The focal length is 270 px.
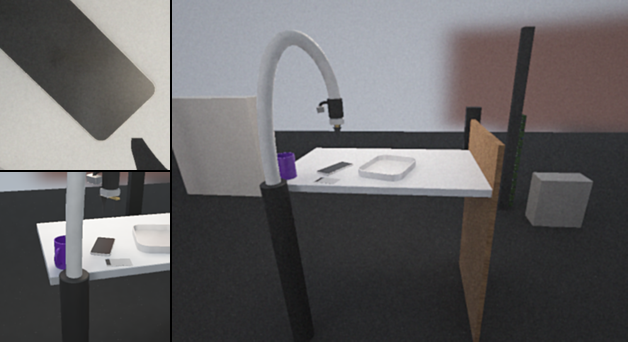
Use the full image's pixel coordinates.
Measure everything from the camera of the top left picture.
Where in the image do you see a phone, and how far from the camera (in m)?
[66,53], 0.228 m

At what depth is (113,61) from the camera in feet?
0.749

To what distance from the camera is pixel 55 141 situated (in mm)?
256

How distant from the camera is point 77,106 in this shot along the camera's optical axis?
0.239m

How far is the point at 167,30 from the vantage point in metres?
0.229

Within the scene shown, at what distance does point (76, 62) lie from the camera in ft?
0.752

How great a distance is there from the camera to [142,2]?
224 millimetres

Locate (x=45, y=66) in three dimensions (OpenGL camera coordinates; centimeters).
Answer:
(-3.3, 1.7, -23.1)

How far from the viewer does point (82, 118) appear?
0.792 ft

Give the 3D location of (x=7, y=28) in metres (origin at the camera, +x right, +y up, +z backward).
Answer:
(-0.065, 0.048, -0.223)

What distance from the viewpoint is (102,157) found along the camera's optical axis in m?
0.259
